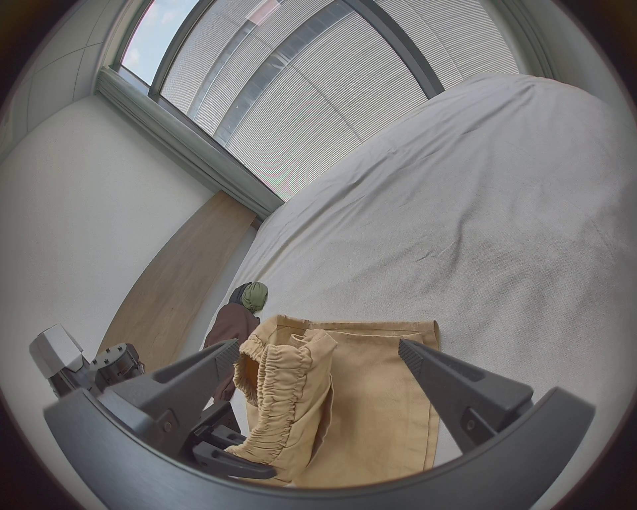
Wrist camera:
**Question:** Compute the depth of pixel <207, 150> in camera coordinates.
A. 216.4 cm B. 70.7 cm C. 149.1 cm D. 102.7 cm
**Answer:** D

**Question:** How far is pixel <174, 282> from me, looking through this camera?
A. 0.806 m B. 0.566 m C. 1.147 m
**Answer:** A

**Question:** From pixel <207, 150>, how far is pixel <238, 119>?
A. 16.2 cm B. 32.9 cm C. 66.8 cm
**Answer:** B

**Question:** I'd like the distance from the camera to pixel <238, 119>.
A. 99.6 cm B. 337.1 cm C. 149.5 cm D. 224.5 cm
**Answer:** A

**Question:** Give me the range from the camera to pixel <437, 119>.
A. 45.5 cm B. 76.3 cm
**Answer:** A

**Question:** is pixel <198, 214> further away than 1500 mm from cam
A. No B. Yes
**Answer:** A

